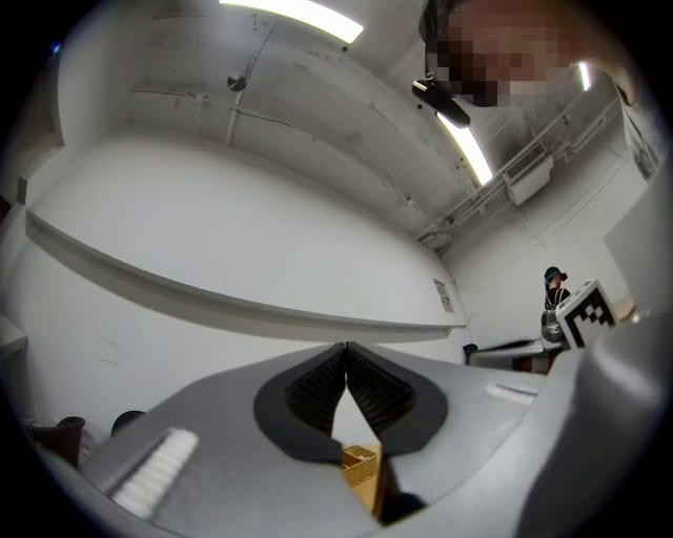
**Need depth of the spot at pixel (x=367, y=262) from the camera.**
About 4.8 ft

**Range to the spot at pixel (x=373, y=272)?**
About 4.7 ft

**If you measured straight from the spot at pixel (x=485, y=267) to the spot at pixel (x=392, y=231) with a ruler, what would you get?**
About 6.1 ft

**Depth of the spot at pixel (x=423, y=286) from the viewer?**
About 6.2 ft

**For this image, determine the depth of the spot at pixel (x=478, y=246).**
About 7.8 ft

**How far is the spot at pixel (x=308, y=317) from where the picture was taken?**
About 3.3 ft

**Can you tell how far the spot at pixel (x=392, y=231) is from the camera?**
About 7.2 ft

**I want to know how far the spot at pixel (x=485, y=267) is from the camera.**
About 7.2 ft

